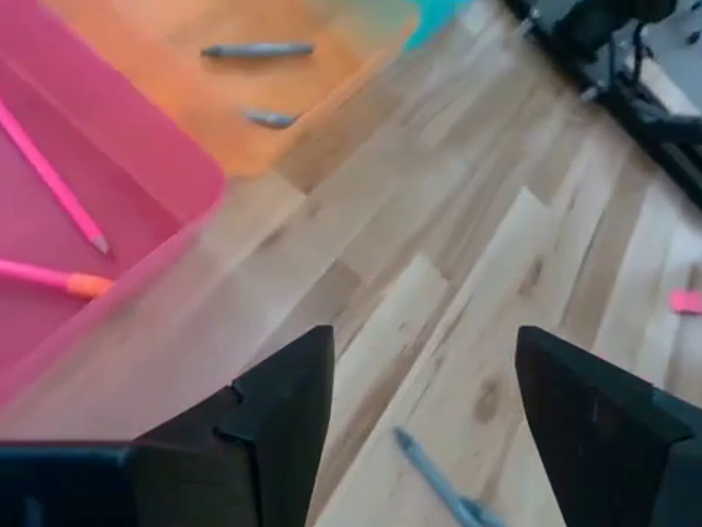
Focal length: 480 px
[request] What sideways direction in this view does the grey crayon at x=256, y=50 need to be moved for it to be in line with the gripper?
1: right 2: left
[reply] 1: right
[request] right or left: gripper position relative to the orange bin at x=148, y=35 in the photo?
1: left 2: right
[reply] 2: right
[request] Will the fingertips go beyond the grey crayon at x=256, y=50 if the gripper is pushed forward 14 cm?
1: Yes 2: No
[reply] 2: No
[request] Which vertical direction in image space increases the gripper's clearance from the grey crayon at x=256, y=50?
1: down 2: up
[reply] 1: down
